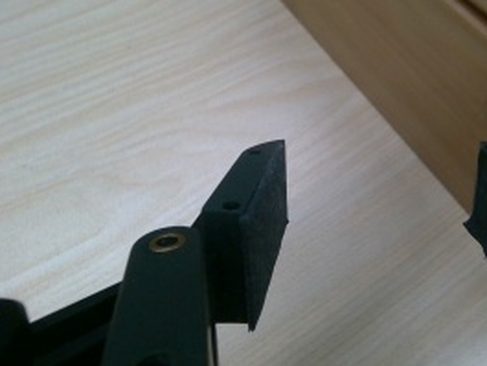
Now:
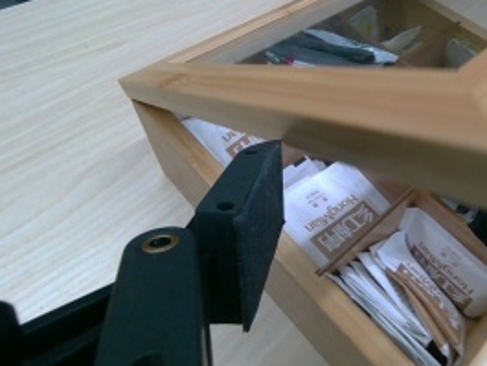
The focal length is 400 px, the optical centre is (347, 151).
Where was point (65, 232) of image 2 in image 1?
[143, 20]
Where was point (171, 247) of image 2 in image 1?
on the gripper
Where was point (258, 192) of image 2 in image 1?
on the gripper
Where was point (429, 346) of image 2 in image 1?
out of view
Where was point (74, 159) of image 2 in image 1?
out of view
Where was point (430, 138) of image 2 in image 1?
moved
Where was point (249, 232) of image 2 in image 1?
on the gripper
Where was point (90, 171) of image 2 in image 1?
out of view
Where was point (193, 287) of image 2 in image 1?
on the gripper
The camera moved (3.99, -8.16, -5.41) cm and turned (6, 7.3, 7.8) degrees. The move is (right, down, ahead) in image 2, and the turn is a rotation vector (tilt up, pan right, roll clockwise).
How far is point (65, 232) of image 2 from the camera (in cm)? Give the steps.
Match in image 1: (143, 20)
Lens distortion: small
Corrected for the turn = (143, 20) rotated by (-6, -7.3, -7.8) degrees = (66, 90)
Shift in y = 90 − 232 = -142 px
Pixels from centre = 90 − 151 = -61 px
Depth = (focal length × move down − pixels from centre × move ahead) ÷ shift = (400 × (-8.16) − (-61) × (-5.41)) ÷ (-142) = (-3264 − 330.01) ÷ (-142) = -3594.01 ÷ (-142) = 25.3 cm
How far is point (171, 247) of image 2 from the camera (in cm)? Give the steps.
Match in image 1: it moves with the camera, so can't triangulate
Depth by eye ≈ 6.6 cm
